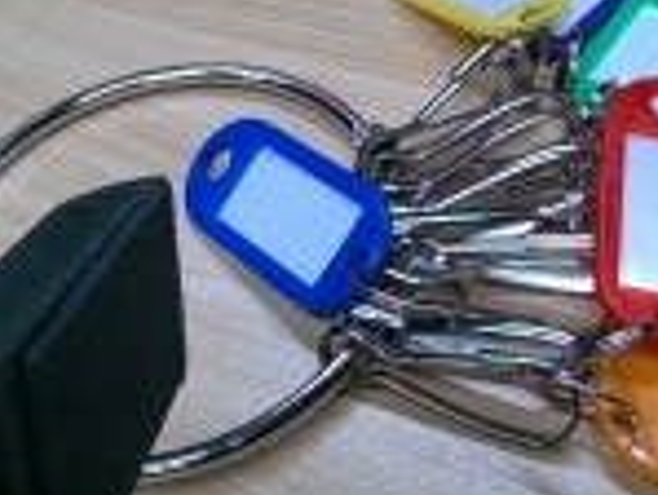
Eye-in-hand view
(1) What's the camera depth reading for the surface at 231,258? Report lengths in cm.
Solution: 16.2 centimeters
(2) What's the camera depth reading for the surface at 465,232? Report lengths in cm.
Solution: 14.8 centimeters
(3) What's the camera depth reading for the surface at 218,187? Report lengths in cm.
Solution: 16.4 centimeters
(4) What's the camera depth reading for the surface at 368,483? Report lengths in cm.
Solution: 13.3 centimeters
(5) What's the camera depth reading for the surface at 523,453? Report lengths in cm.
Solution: 13.2 centimeters
